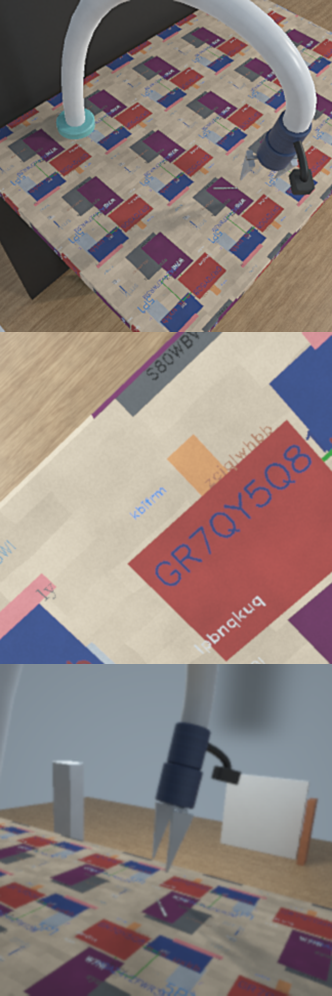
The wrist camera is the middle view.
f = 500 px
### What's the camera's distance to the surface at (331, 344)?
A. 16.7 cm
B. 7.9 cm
A

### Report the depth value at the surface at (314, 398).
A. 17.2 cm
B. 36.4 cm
A

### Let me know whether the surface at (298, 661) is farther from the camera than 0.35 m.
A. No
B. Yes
A

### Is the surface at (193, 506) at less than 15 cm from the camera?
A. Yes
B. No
B

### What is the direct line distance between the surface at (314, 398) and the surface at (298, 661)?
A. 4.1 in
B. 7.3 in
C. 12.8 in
A

